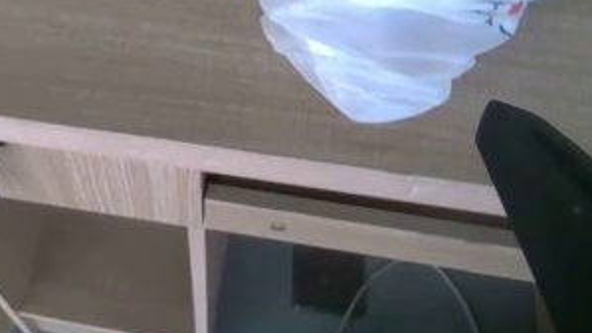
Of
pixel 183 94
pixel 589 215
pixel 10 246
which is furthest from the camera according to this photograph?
pixel 10 246

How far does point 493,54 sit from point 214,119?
18.3cm

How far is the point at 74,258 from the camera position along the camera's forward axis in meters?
0.926

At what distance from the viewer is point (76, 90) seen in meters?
0.377

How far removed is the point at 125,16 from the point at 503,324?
0.883 metres

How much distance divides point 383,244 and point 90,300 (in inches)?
21.40

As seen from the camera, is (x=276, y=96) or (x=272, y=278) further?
(x=272, y=278)

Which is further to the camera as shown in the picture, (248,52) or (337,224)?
(337,224)

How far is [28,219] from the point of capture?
2.825ft

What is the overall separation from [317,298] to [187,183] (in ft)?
2.158

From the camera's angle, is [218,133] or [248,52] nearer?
[218,133]

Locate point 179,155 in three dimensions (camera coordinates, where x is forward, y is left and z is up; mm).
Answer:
(378, 70, 6)

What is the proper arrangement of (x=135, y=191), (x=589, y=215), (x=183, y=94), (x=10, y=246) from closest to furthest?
(x=589, y=215)
(x=183, y=94)
(x=135, y=191)
(x=10, y=246)

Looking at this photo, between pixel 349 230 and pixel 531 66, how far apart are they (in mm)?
166

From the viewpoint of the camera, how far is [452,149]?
1.292 ft

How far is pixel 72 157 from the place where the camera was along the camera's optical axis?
426 millimetres

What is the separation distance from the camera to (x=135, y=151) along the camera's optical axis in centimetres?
37.8

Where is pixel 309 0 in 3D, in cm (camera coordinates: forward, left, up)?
(33.7, -0.6, 8.5)

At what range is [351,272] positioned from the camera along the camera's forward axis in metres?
1.095

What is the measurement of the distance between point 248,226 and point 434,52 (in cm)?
20.9

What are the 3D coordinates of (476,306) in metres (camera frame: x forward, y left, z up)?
(1.109, -0.279, -0.224)

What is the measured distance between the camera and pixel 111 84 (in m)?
0.383

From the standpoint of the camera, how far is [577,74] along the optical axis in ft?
1.427
